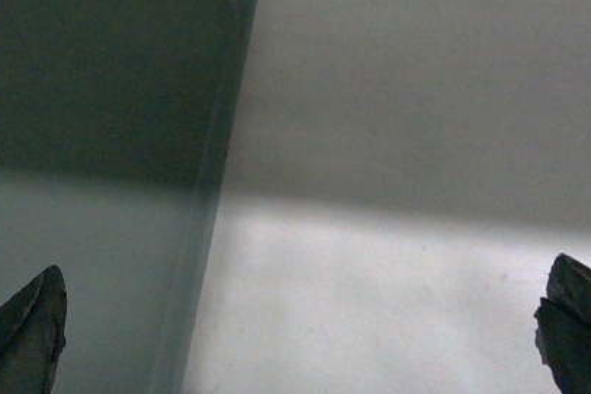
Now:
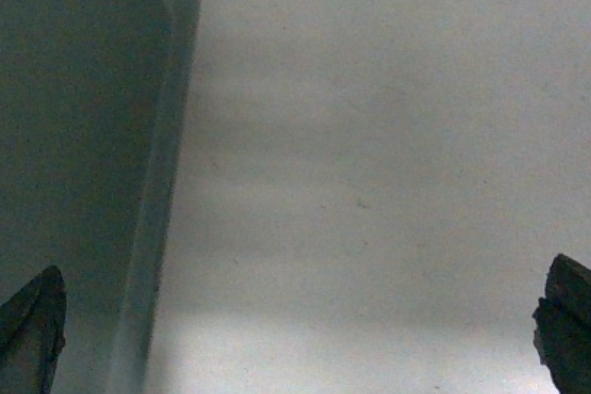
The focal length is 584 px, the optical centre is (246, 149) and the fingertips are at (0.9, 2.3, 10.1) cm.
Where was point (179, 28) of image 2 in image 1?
[241, 14]
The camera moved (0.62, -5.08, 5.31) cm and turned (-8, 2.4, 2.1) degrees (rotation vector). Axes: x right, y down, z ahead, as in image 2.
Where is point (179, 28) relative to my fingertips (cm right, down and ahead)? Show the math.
In image 1: (241, 14)
Lens distortion: small
Corrected for the turn = (241, 14) rotated by (8, -2.4, -2.1) degrees = (209, -75)
Parallax in y = -75 - 28 = -103 px
Pixels from centre = -75 - 149 = -224 px
Depth = (focal length · move down - pixels from centre · move ahead) / parallax = (584 · (-5.08) - (-224) · 5.31) / (-103) = (-2966.72 - (-1189.44)) / (-103) = -1777.28 / (-103) = 17.3 cm
Right of the camera = (x - centre x) · depth / focal length = (179 - 246) · 17.3 / 584 = -2.0 cm
Down from the camera = (y - centre y) · depth / focal length = (28 - 149) · 17.3 / 584 = -3.6 cm
Offset = (right, down, depth) - fingertips = (-2.0, -3.6, 17.3) - (0.9, 2.3, 10.1) = (-2.9, -5.9, 7.2) cm
Between the fingers? no
